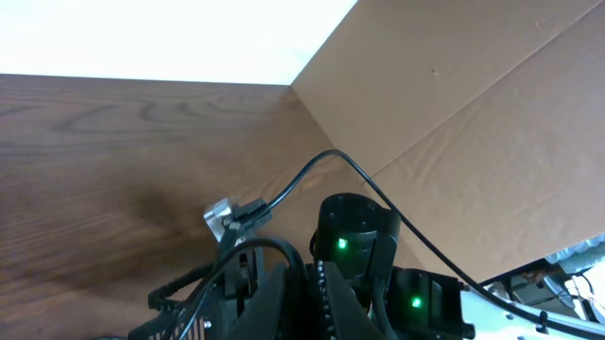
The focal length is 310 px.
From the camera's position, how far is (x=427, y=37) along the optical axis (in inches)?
30.55

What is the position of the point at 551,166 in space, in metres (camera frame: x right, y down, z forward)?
(0.563, -0.009, 0.694)

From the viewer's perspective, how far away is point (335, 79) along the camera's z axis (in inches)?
37.01

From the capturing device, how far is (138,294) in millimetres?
396

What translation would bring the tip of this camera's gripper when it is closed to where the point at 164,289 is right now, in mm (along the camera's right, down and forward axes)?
(-139, 86, 211)

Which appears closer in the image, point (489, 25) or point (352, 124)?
point (489, 25)

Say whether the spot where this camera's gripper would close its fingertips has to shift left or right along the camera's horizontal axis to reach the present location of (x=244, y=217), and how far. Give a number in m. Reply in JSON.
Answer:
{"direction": "left", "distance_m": 0.050}

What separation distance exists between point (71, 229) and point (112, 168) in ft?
0.373

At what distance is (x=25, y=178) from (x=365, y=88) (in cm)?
77.4

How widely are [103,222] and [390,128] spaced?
2.368 ft

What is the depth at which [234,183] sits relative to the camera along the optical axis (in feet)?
2.024

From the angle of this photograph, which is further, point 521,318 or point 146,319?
point 146,319

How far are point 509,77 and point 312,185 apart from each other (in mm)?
524

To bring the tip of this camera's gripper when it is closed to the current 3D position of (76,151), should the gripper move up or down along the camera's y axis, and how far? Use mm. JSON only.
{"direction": "up", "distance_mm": 62}

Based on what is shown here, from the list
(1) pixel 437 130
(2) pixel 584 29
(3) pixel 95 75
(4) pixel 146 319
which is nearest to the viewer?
(4) pixel 146 319

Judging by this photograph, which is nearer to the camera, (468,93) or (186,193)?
(186,193)

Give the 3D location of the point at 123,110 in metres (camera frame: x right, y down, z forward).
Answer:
(-0.323, -0.106, 0.543)

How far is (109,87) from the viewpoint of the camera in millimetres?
552

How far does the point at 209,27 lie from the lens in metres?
0.615

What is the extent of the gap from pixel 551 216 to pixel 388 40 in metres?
0.594

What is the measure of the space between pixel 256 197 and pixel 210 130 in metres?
0.177

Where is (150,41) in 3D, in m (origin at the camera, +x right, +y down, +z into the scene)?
(-0.280, -0.235, 0.554)

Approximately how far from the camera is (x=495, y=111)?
0.731m

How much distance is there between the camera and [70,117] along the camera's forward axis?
472 mm

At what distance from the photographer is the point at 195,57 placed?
2.161 ft

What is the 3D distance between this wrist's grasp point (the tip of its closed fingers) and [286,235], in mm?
542

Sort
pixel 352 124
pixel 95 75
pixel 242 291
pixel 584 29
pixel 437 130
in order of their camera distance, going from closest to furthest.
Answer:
1. pixel 242 291
2. pixel 95 75
3. pixel 584 29
4. pixel 437 130
5. pixel 352 124
